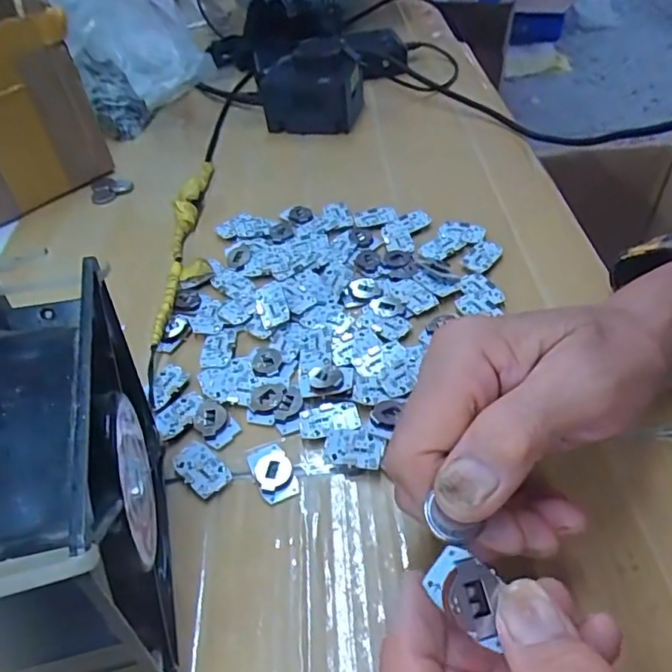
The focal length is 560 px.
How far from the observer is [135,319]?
0.48 meters

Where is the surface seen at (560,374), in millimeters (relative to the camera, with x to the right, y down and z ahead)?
(71, 12, 177)

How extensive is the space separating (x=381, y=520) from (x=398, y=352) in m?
0.10

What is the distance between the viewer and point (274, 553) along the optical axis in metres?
0.23

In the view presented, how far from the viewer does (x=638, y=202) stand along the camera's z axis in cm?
76.9

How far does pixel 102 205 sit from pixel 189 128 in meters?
0.15

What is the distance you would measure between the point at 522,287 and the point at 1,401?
0.921 feet

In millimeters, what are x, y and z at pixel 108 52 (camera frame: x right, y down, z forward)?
(-207, -257, 516)

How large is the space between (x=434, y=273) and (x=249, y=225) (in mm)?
137

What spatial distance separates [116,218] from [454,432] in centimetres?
36.8

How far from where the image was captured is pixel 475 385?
0.618 ft

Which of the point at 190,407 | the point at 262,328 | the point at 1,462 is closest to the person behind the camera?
the point at 1,462

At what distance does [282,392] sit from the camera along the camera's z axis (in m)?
0.29

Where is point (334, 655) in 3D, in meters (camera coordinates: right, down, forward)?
(0.000, 0.121, 0.206)

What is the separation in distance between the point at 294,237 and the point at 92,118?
0.678ft

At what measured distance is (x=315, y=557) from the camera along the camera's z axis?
0.23 m

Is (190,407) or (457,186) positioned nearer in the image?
(190,407)

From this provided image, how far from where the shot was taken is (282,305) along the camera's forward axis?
32.4 centimetres

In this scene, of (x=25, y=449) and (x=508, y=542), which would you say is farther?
(x=508, y=542)

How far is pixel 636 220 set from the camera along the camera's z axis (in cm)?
78.0

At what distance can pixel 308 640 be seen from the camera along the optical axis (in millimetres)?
211

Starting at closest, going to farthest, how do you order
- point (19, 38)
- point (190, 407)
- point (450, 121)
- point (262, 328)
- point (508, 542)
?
point (508, 542)
point (190, 407)
point (262, 328)
point (19, 38)
point (450, 121)

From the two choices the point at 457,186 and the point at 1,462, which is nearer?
the point at 1,462
